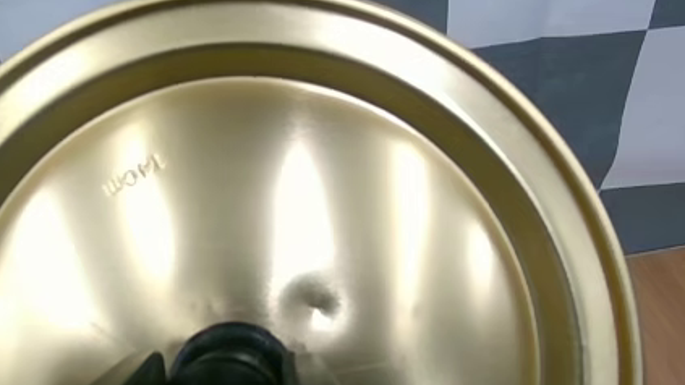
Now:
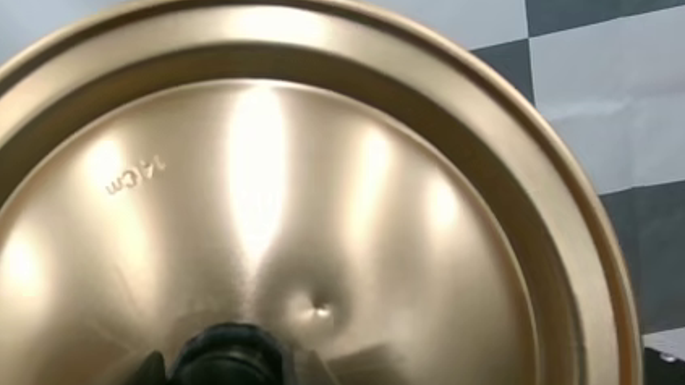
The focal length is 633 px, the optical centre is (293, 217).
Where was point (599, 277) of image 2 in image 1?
moved
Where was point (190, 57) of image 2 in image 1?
moved
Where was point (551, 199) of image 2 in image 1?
moved
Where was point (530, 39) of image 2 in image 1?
out of view
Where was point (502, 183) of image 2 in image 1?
moved
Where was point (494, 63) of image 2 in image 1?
out of view
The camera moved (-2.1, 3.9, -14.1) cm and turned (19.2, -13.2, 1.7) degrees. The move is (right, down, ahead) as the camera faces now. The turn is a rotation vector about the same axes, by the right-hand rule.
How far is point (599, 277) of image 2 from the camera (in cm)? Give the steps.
Match in image 1: it moved, so can't triangulate
Depth ~ 14.1 cm
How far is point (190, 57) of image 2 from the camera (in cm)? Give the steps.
Match in image 1: it moved, so can't triangulate
Depth ~ 15.0 cm
